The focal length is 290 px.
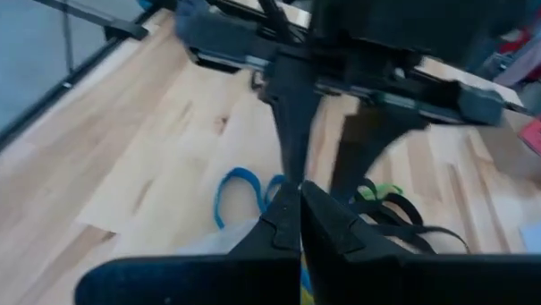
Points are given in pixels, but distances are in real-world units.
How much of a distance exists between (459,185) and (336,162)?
0.325 m

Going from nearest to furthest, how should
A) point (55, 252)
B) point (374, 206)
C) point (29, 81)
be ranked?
1. point (55, 252)
2. point (374, 206)
3. point (29, 81)

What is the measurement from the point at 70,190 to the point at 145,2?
363 mm

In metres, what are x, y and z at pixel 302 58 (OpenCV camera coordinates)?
(0.016, -0.047, 0.146)

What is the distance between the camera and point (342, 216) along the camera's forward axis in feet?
0.252

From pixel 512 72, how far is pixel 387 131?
3018mm

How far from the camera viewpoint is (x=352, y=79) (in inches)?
6.08

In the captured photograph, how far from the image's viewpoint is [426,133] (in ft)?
1.540

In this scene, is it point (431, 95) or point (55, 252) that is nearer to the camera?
point (431, 95)

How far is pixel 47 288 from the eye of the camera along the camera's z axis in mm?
221

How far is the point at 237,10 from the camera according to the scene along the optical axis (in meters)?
0.507

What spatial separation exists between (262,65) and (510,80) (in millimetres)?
3098

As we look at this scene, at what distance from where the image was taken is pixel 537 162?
429 mm

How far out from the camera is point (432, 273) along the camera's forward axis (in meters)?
0.035

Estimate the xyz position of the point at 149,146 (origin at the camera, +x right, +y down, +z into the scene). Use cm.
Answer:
(-13.2, -0.7, 32.0)

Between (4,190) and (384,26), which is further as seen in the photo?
(4,190)

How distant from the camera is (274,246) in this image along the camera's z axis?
0.062 metres

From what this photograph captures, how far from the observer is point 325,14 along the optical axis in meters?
0.139

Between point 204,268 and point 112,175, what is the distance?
0.294 m

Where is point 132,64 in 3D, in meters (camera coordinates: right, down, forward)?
(-0.185, -0.118, 0.390)

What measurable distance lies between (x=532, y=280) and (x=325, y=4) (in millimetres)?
136

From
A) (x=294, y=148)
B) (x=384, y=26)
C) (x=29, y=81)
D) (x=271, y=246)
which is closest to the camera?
(x=271, y=246)

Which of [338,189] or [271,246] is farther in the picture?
[338,189]
